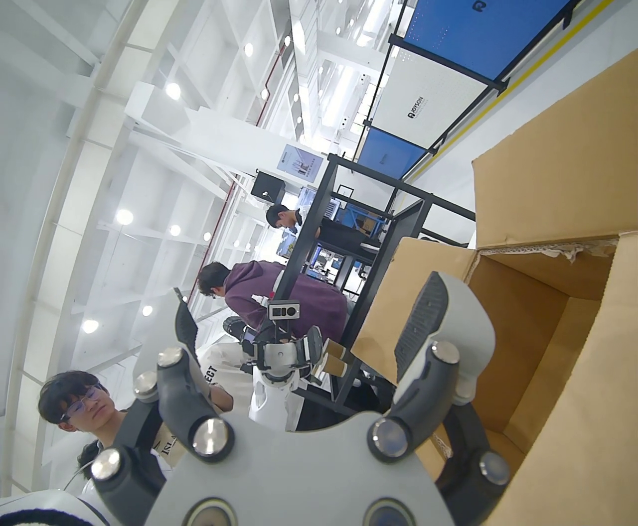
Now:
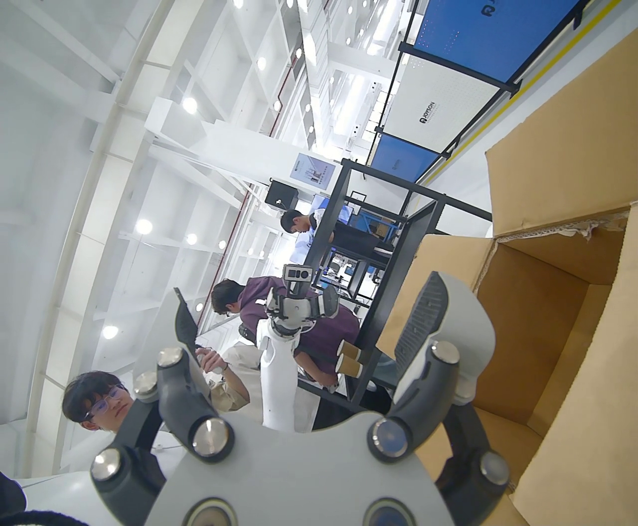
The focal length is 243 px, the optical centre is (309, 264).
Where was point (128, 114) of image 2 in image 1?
[107, 98]
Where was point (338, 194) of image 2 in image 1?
[324, 190]
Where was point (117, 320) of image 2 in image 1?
[97, 314]
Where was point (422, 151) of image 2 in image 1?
[409, 146]
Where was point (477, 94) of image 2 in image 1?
[465, 91]
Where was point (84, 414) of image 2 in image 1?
[60, 416]
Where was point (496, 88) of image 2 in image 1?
[484, 86]
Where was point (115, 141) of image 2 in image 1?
[93, 127]
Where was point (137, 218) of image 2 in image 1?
[117, 208]
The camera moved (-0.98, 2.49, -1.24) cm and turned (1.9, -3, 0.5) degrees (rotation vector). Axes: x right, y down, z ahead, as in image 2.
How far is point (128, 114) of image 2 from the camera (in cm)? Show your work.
Match in image 1: (107, 98)
Lens distortion: too large to triangulate
Depth by eye ~ 276.9 cm
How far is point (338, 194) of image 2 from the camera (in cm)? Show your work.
Match in image 1: (324, 190)
Lens distortion: small
Corrected for the turn = (324, 190) rotated by (-1.9, 3, -0.5) degrees = (336, 198)
Shift in y = 198 - 194 = 4 px, too small to triangulate
Depth by eye ~ 79.6 cm
